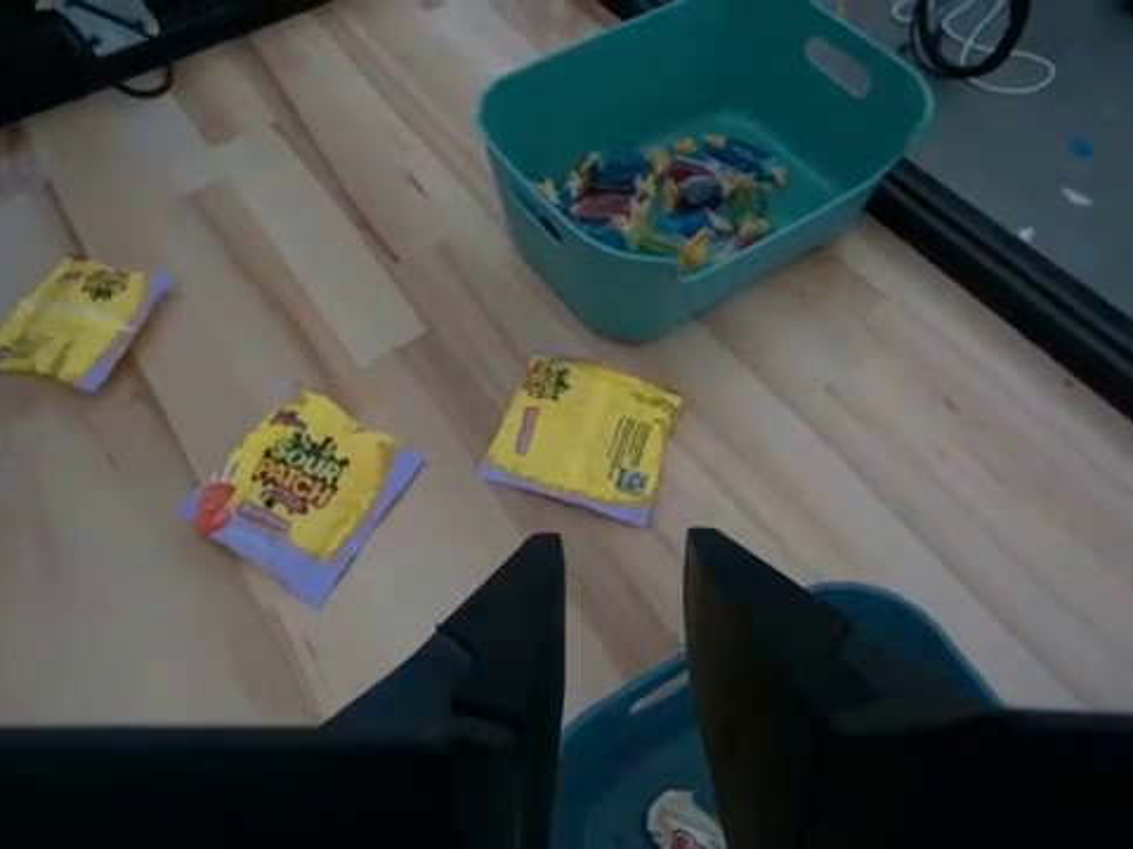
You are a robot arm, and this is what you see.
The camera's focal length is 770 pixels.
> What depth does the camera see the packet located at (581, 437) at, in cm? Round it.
36 cm
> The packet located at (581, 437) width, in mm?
77 mm
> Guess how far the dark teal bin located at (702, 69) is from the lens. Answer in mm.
448 mm
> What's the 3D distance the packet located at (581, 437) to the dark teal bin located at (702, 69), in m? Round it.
0.25 m
